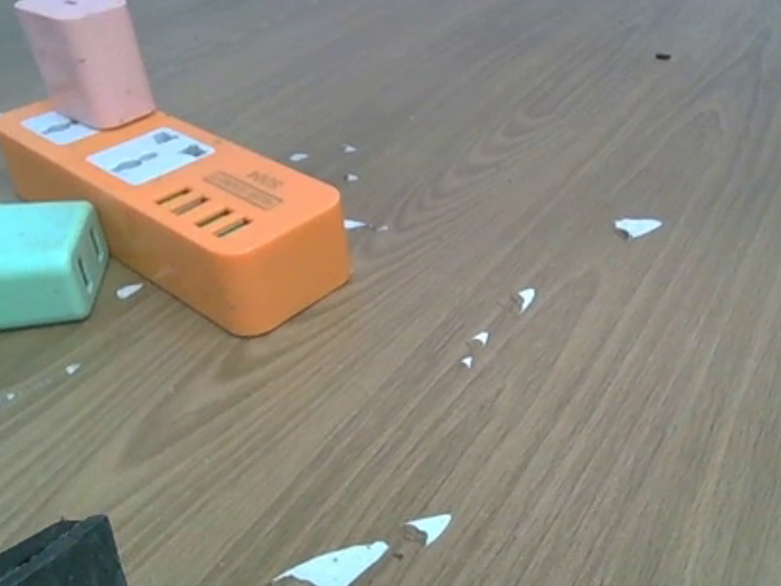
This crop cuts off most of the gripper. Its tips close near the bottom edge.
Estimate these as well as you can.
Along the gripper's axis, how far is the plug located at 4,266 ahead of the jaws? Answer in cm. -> 13.6cm
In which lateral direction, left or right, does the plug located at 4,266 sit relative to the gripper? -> left
